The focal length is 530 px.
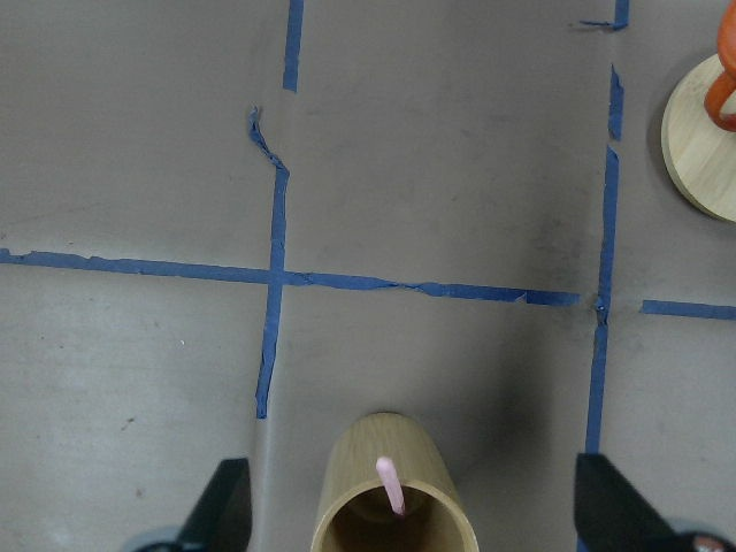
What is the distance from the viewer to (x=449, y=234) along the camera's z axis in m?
0.38

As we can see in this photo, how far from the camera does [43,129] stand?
37.6cm

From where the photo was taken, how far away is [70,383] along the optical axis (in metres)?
0.38

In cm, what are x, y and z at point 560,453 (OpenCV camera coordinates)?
(13.4, 13.1, 38.3)

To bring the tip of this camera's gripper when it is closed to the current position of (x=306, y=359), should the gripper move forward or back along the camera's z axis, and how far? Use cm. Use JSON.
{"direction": "forward", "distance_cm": 22.0}

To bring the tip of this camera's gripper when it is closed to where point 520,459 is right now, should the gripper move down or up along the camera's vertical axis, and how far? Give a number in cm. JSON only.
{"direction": "down", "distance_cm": 7.5}

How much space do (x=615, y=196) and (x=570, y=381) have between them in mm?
138

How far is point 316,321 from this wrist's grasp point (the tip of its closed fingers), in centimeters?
22.8

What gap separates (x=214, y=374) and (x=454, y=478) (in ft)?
0.61

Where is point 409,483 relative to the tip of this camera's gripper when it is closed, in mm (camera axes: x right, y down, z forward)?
(6, 42, 96)

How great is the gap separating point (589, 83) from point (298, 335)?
0.911 feet

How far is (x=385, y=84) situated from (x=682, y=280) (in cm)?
25.7

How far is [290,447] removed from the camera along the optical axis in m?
0.38

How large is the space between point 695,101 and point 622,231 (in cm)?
10.3

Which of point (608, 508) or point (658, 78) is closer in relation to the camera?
point (608, 508)

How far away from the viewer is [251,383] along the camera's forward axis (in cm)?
37.9

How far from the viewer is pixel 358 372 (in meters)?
0.38

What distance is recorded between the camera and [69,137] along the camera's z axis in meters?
0.38

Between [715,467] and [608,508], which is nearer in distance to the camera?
[608,508]

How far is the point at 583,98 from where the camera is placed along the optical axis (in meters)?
0.38

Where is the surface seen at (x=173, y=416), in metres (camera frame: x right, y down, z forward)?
(-0.143, 0.103, 0.377)

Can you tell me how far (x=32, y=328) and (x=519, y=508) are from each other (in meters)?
0.37

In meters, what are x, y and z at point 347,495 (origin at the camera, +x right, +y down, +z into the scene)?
(-0.013, 0.105, 0.250)

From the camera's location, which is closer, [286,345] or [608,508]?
[608,508]

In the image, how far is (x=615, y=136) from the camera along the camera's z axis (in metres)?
0.39
